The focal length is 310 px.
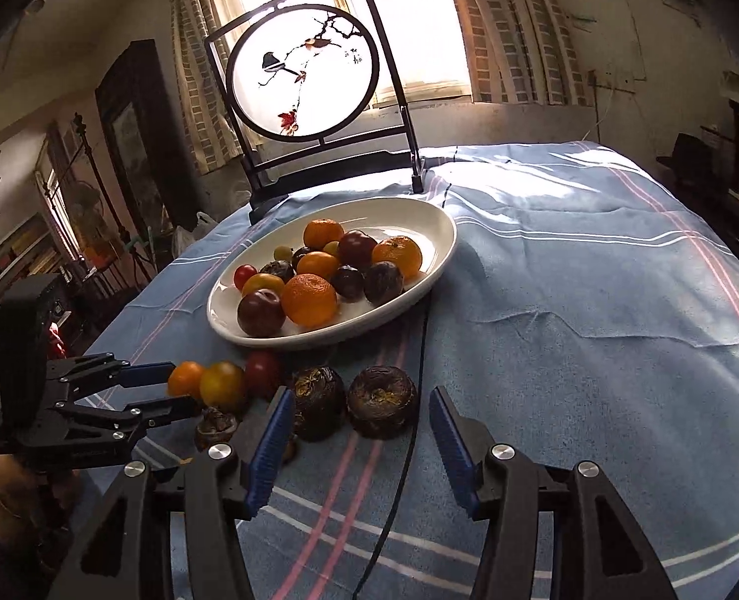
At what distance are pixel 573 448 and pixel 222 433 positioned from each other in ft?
0.638

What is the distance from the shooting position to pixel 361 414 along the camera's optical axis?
0.505 ft

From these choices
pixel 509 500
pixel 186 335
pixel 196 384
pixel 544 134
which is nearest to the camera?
pixel 509 500

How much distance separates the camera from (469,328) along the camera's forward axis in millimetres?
199

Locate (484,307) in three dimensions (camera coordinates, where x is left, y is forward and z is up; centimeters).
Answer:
(-8.5, 21.3, -0.5)

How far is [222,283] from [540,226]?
1.194 ft

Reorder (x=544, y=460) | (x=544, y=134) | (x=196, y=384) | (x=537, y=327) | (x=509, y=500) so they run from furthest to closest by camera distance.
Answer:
(x=544, y=134), (x=196, y=384), (x=537, y=327), (x=544, y=460), (x=509, y=500)

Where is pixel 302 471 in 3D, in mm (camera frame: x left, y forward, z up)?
(38, 148, -95)

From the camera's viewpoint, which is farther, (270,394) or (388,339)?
(388,339)

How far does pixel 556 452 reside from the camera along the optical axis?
0.378ft

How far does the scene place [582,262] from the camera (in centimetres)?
23.2

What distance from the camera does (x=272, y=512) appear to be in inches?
5.01

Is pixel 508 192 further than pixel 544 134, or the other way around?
pixel 544 134

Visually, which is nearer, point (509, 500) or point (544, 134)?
point (509, 500)

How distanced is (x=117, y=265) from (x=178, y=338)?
2813mm

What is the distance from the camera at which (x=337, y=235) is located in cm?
32.5

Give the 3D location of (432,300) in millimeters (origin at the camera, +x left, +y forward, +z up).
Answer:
(-49, 232, 0)

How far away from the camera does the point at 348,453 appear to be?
15.3 centimetres

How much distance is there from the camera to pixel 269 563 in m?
0.101

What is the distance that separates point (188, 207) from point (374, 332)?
1696mm

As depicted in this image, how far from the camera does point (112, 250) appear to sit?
191.4 cm

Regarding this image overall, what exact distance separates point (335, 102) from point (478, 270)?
449 mm

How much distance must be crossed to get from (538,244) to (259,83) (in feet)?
1.856
